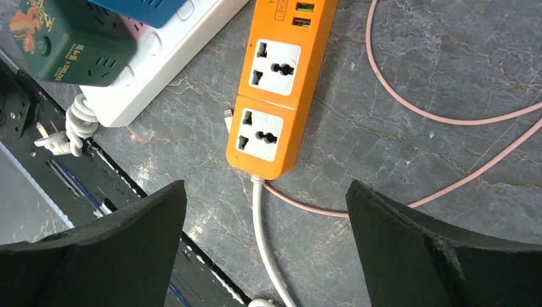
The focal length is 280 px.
In the left-right direction, how far is the blue cube adapter at pixel <151, 12> from the fingers? (in inches)
left 3.4
Would the hand remain short of the white power strip at pixel <172, 44> following a 2.8 inches forward move along its axis? Yes or no?
yes
Which is closer to the hand's fingertips, the orange power strip at pixel <290, 29> or the green cube adapter at pixel <76, 43>?
orange power strip
Forward gap along the approach axis between gripper tips and the blue cube adapter at pixel <151, 12>? (in inches) Digits only.
5.1
